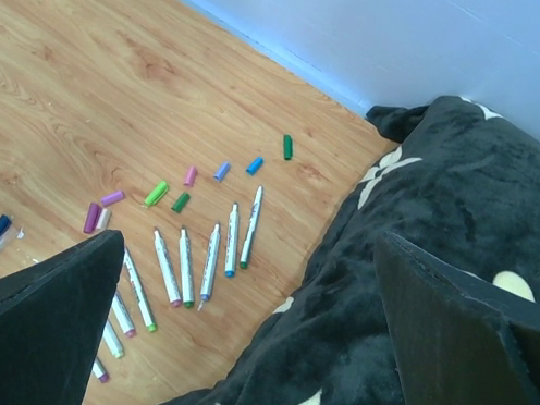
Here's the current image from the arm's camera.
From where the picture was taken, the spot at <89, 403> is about 491 mm away.
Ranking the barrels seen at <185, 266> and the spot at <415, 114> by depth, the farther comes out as the spot at <415, 114>.
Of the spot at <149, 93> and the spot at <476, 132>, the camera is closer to the spot at <476, 132>.
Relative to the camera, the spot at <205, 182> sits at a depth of 630 mm.
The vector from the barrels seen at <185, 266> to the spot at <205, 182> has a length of 132 mm.
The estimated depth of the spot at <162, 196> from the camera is 606 mm.
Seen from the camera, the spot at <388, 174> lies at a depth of 562 mm.
